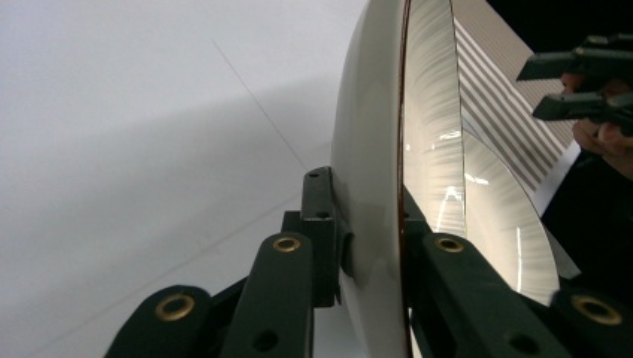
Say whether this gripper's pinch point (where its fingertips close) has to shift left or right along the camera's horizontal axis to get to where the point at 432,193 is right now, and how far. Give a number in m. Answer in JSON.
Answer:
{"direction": "right", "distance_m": 0.064}

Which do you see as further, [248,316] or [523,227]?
[523,227]

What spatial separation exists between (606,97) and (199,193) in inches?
12.67

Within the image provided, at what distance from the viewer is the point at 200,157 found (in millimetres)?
201

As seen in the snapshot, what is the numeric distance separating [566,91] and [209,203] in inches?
12.88

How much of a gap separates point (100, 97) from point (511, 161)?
379 millimetres

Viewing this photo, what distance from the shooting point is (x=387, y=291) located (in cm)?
7.3

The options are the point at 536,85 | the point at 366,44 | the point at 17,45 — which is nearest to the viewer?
the point at 366,44

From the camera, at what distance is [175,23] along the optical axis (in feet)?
0.785

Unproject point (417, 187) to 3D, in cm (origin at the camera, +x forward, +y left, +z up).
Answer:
(20.2, -6.4, -0.5)

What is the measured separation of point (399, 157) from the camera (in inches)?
2.80

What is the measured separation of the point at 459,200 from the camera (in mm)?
212

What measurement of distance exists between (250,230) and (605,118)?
0.954 ft

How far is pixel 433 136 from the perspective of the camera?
0.680 ft

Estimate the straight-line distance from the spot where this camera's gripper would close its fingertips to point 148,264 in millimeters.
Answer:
113

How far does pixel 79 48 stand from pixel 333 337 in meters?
0.233

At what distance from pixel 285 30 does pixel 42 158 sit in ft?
0.687

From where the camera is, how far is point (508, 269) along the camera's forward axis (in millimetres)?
251

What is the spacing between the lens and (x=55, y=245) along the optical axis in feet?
0.490

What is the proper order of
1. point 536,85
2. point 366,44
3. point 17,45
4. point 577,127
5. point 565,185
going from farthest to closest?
point 536,85 → point 565,185 → point 577,127 → point 17,45 → point 366,44

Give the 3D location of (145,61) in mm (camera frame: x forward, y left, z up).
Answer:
(214, 113, 78)

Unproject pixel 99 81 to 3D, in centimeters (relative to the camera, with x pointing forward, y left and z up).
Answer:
(19.4, 13.1, 5.9)

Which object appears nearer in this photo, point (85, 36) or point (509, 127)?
point (85, 36)

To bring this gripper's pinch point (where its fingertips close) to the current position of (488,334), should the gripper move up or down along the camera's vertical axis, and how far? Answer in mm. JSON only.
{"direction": "down", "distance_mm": 17}

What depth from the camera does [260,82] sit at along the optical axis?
0.819ft

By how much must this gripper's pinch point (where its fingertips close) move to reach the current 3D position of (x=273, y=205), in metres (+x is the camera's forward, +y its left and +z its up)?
(0.095, 0.037, -0.010)
